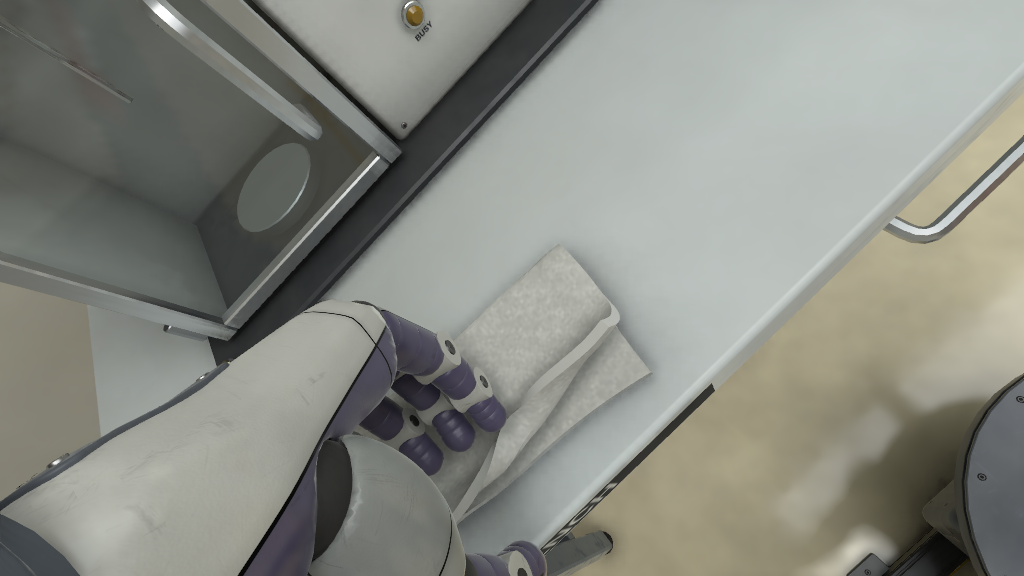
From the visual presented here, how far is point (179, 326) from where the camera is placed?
0.981ft

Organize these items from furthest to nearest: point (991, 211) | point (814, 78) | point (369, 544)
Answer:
point (991, 211)
point (814, 78)
point (369, 544)

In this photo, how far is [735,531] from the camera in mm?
866

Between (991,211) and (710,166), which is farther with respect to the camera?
(991,211)

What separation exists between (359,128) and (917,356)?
1.023m

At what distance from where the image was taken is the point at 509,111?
0.990 ft

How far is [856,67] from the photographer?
8.35 inches

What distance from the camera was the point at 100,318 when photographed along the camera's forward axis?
0.452 meters

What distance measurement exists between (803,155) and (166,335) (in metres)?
0.473

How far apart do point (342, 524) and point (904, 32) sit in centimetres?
29.0

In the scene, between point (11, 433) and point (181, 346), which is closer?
point (181, 346)

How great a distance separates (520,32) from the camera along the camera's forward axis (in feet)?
1.024

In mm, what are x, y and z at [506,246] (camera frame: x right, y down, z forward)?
(-3, -24, 265)

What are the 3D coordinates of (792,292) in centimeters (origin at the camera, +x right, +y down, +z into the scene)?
(11.7, 0.2, 19.2)

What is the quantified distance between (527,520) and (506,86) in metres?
0.254

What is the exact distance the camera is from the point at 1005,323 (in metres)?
0.800

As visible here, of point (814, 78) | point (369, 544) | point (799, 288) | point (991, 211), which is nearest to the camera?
point (369, 544)

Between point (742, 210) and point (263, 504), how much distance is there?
214 millimetres

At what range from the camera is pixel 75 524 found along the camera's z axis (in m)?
0.058

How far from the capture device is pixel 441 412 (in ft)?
0.654

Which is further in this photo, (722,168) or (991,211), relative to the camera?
(991,211)

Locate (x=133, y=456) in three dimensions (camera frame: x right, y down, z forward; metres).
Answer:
(-0.055, 0.024, 0.067)

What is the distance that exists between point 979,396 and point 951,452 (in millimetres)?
108
